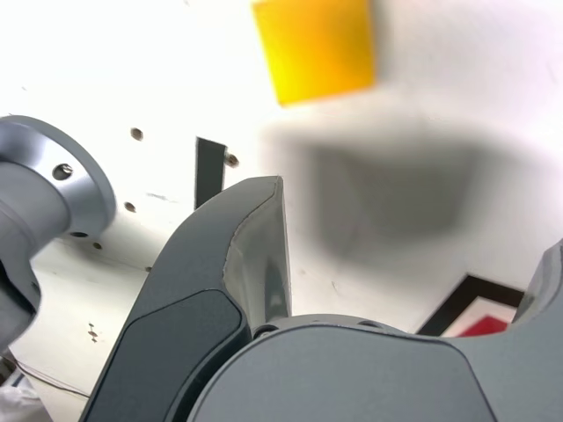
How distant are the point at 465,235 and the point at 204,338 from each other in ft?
0.63

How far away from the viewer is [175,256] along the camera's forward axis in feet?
0.28

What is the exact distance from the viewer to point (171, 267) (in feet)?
0.27

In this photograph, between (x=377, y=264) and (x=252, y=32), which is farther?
(x=377, y=264)

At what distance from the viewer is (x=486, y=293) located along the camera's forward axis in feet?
0.76

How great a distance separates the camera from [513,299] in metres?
0.23

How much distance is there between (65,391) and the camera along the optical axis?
0.57m

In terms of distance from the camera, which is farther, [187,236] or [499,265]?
[499,265]

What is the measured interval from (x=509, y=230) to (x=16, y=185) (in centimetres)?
30.3

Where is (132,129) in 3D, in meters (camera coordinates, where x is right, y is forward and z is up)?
(-0.093, 0.218, 0.052)

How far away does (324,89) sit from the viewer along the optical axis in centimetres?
13.5

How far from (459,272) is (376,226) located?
6.6cm

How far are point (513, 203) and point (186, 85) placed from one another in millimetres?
194

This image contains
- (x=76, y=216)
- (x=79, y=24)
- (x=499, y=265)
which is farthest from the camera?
(x=76, y=216)

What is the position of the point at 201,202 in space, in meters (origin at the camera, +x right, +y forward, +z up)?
(-0.054, 0.242, 0.006)

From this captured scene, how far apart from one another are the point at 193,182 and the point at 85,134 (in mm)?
79

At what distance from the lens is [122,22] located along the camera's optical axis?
17.9cm

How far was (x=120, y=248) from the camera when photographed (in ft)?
0.97

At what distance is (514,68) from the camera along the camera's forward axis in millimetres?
151

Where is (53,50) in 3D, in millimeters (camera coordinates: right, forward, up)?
(-131, 197, 94)

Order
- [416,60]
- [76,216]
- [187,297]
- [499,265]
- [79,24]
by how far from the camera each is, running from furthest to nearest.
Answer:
[76,216]
[499,265]
[79,24]
[416,60]
[187,297]

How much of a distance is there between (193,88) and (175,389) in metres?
0.17
